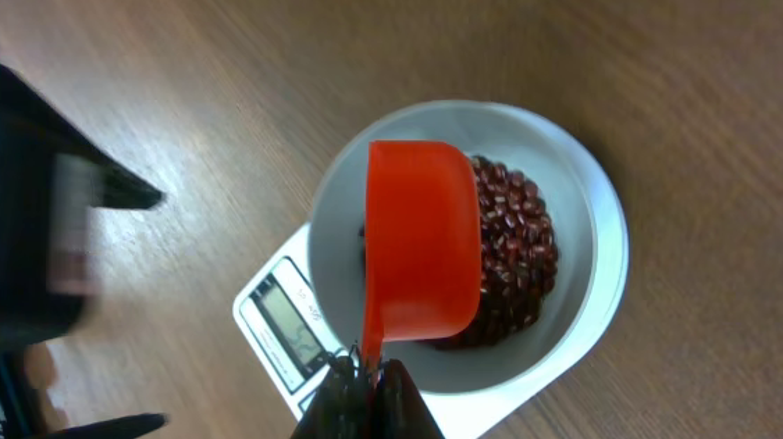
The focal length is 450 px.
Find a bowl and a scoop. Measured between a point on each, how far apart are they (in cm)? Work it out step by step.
Bowl: at (495, 131), depth ~ 19.6 cm
Scoop: at (422, 221), depth ~ 11.9 cm
Gap in the image plane ~ 5.5 cm
Depth gap = 19.6 - 11.9 = 7.7 cm
Distance = sqrt(gap in the image plane**2 + depth gap**2) = sqrt(5.5**2 + 7.7**2) = 9.5 cm
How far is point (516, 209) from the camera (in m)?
0.21
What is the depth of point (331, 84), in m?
0.32
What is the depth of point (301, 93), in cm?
32.4
